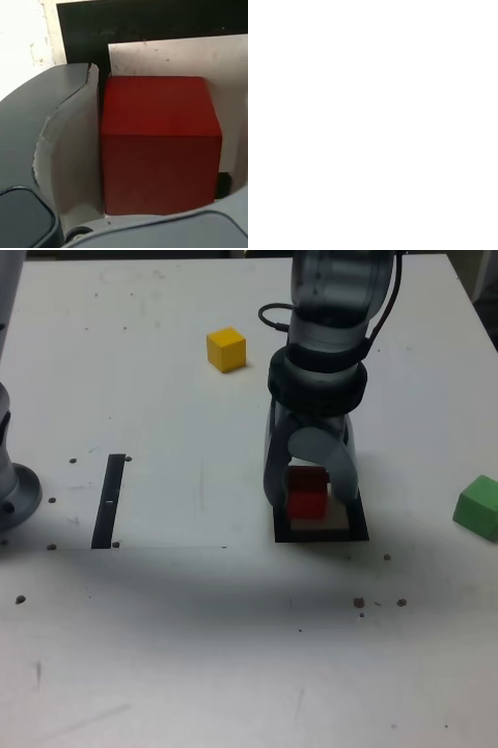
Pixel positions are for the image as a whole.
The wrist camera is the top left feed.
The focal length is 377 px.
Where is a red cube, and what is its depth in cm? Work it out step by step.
Pixel: (159, 140)
Opposite edges: (101, 145), (221, 145)
Size in pixels = 221 − 101 = 120 px
True size ≈ 3.9 cm
Depth = focal length × true size / size in pixels = 377 × 3.9 / 120 = 12.3 cm
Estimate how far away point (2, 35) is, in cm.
15.5
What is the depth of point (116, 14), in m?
0.14
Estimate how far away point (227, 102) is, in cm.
15.8
